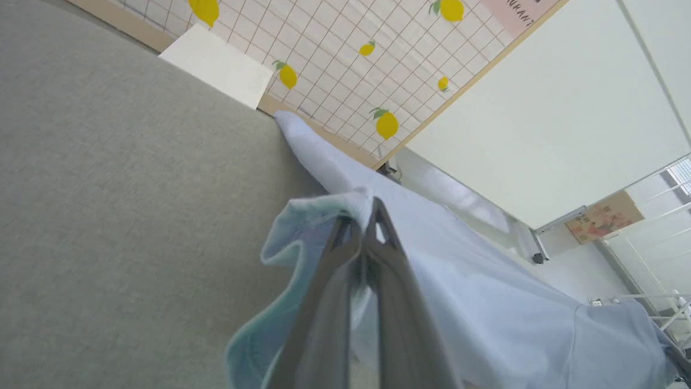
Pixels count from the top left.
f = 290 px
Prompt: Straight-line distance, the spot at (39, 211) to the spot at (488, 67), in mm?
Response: Around 928 mm

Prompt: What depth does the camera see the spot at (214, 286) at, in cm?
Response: Around 22.5 cm

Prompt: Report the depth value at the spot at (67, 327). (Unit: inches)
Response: Around 6.6 in

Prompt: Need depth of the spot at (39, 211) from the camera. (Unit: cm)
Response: Around 18.7 cm

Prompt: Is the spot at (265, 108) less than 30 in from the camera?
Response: No

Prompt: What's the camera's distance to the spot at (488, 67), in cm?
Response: Around 78.4 cm

